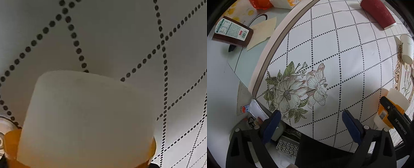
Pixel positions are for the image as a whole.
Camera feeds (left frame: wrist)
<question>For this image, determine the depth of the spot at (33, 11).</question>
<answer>approx. 7.6 cm</answer>
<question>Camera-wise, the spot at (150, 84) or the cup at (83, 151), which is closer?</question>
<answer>the cup at (83, 151)</answer>
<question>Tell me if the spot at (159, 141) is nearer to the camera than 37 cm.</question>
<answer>yes</answer>
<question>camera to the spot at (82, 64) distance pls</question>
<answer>approx. 9.8 cm</answer>
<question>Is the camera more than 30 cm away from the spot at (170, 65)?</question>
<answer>no</answer>
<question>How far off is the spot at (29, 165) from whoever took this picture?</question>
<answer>approx. 6.6 cm</answer>
